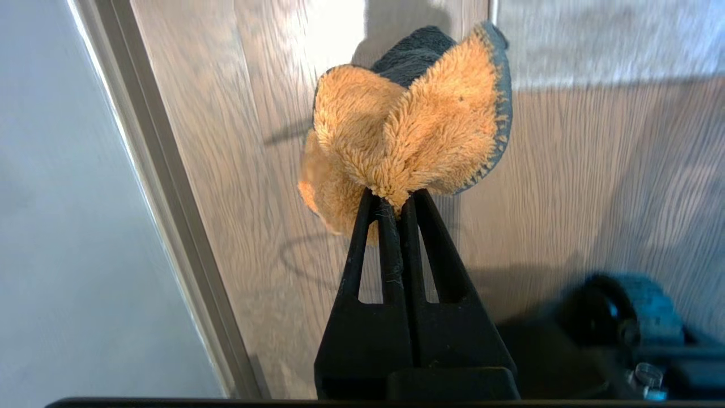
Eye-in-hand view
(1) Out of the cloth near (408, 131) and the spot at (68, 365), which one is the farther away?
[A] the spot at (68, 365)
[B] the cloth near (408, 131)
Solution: A
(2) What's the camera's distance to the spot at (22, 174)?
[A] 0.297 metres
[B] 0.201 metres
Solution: A
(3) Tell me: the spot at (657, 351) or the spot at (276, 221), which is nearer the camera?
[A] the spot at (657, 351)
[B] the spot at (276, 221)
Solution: A
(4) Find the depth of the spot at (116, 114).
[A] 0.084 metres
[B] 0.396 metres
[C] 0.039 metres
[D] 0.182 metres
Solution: B
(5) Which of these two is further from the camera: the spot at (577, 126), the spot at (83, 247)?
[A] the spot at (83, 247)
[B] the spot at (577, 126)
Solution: B
